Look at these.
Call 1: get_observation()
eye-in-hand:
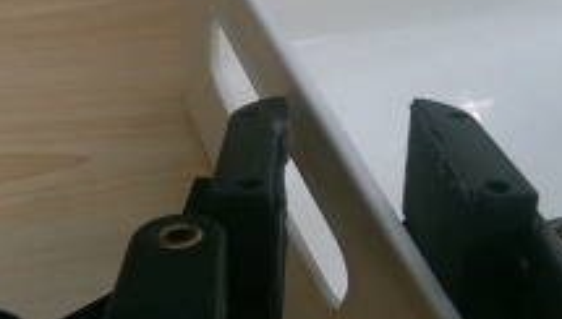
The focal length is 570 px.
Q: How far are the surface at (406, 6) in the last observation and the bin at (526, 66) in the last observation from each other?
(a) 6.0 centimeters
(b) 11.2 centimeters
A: (a)
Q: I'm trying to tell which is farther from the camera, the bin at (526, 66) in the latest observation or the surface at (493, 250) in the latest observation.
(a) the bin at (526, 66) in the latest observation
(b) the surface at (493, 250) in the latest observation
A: (a)
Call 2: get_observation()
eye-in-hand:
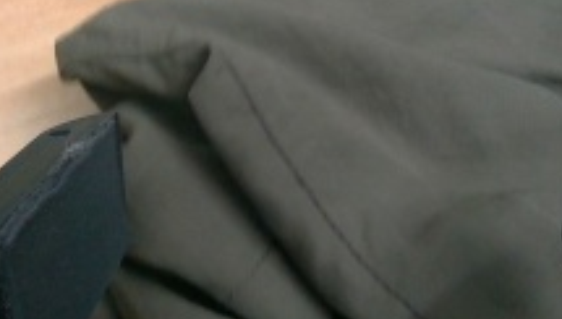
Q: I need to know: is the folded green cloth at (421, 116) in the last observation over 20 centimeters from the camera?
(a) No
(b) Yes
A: (a)
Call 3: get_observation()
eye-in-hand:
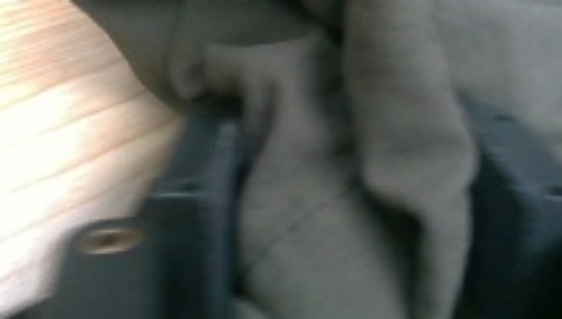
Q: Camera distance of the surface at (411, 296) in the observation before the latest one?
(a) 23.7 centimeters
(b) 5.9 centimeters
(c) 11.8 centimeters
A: (c)
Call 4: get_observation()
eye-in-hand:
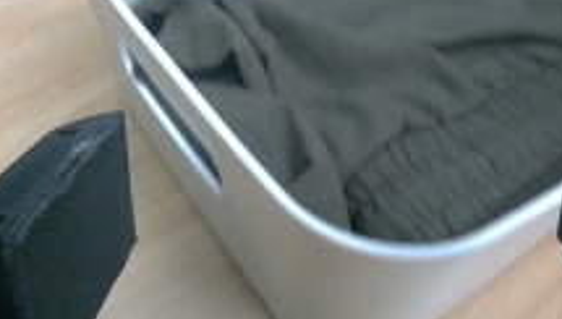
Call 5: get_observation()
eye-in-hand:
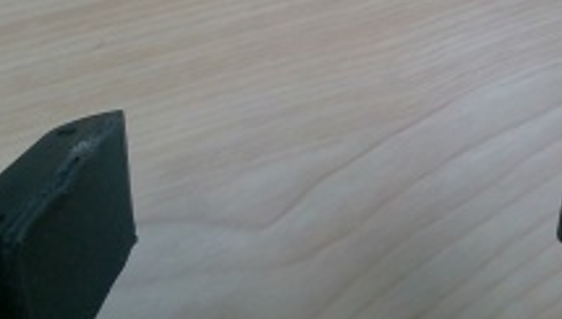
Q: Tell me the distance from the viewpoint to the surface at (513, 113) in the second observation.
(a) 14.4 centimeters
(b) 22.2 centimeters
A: (a)
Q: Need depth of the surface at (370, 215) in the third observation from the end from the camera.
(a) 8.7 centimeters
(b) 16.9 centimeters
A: (a)
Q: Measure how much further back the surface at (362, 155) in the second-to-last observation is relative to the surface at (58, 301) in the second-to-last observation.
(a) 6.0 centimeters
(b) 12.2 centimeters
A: (b)
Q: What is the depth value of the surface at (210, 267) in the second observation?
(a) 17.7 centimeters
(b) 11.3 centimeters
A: (b)
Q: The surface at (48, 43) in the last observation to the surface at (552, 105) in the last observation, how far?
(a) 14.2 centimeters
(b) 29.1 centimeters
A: (a)
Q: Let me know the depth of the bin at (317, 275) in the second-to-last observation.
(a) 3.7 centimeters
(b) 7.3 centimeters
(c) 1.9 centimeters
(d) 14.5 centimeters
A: (d)
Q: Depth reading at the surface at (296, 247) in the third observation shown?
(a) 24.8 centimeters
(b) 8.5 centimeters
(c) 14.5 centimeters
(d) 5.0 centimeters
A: (b)
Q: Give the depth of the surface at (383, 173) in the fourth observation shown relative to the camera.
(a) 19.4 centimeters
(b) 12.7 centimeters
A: (a)
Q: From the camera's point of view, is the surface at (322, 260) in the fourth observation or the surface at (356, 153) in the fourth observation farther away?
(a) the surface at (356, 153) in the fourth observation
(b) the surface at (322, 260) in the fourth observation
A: (a)
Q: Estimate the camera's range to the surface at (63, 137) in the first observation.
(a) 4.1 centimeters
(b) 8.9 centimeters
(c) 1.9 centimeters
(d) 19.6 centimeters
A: (d)
